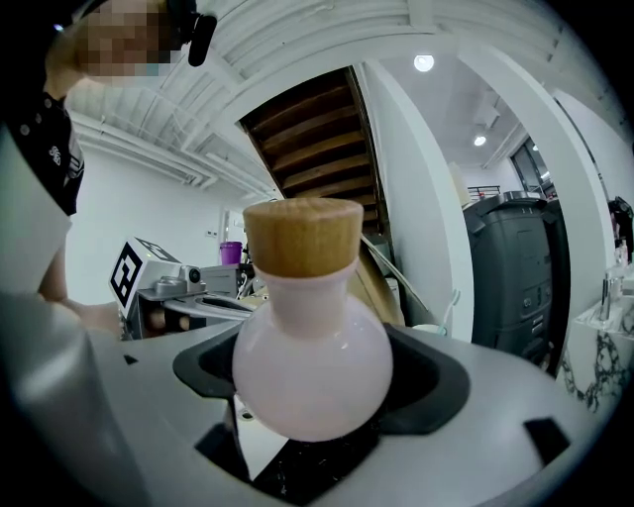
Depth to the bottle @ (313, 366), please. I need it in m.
0.06

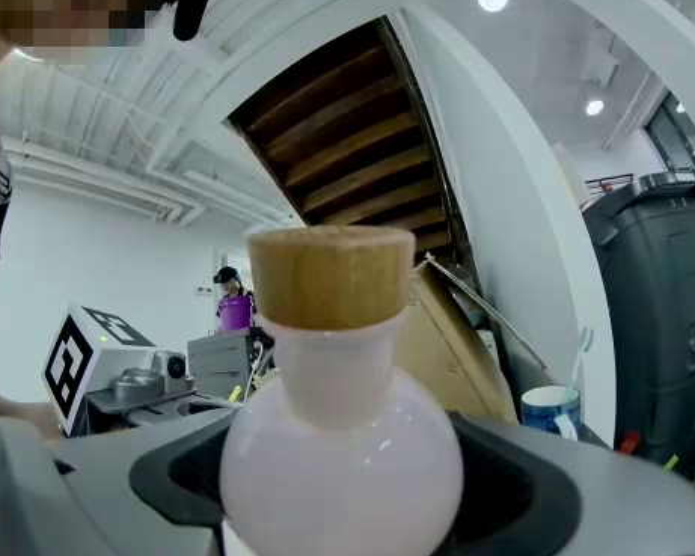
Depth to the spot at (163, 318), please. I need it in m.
1.87

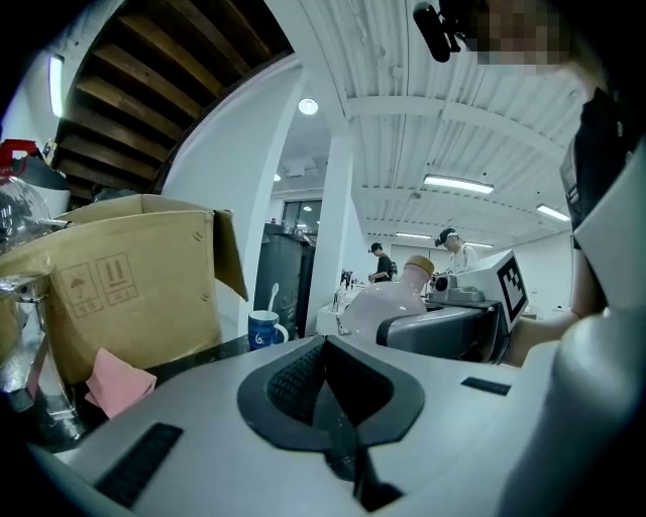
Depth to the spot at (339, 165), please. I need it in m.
1.48

